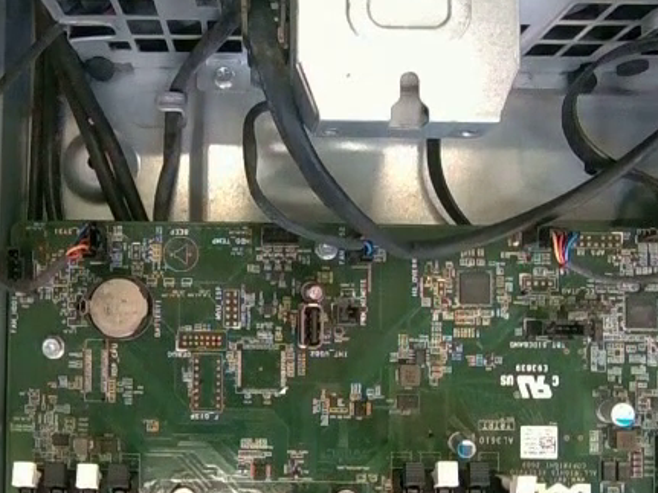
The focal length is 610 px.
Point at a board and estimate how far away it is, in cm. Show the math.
Position in the image: (289, 373)
Opposite edges: (7, 423), (657, 444)
Apparent size = √((657 − 7)² + (444 − 423)²) = 650 px
True size ≈ 22.5 cm
Distance from the camera = focal length × true size ÷ apparent size = 610 × 22.5 ÷ 650 = 21.1 cm
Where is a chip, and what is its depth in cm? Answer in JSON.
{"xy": [472, 281], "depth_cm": 20.9}
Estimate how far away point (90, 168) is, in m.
0.23
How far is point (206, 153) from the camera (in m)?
0.23
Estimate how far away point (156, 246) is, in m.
0.21
